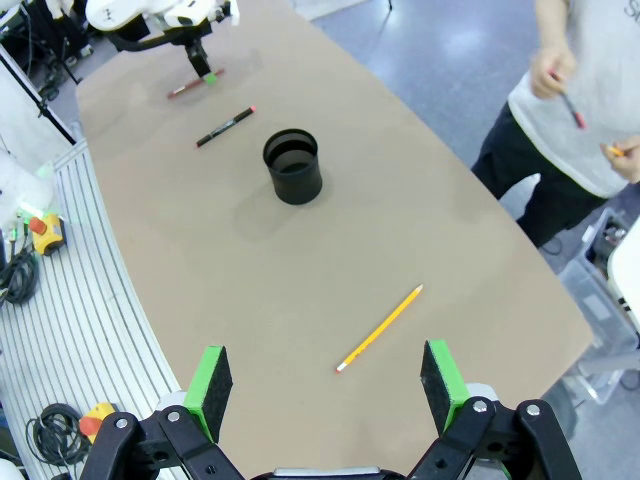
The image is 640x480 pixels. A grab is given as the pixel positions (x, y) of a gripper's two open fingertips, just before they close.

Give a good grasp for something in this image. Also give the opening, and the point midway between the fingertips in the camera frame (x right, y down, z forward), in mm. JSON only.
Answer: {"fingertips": [[269, 186], [325, 172]], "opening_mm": 87, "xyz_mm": [-34, -106, 540]}

